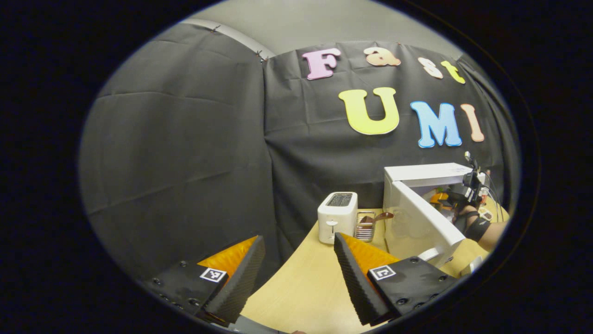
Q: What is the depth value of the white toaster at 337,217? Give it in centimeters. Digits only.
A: 48.2
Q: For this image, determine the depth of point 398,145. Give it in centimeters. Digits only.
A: 68.5
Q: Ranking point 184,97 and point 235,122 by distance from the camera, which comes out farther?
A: point 235,122
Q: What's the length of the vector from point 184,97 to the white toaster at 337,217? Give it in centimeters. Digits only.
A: 83.0
